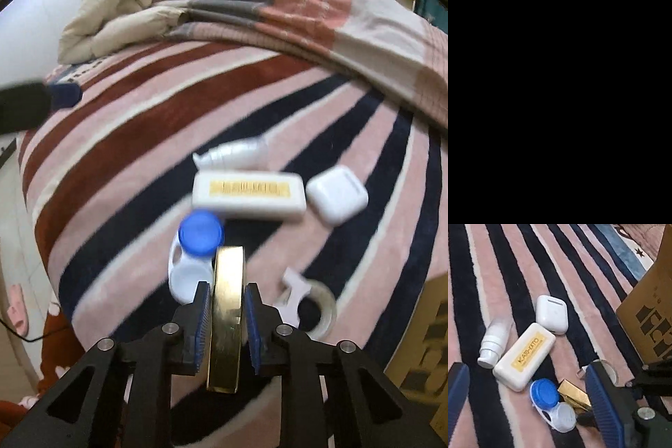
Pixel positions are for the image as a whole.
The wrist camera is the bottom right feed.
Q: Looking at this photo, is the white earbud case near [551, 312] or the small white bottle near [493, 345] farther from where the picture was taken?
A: white earbud case
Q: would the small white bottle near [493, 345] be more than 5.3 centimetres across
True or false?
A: False
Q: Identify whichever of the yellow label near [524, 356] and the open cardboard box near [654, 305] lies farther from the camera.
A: open cardboard box
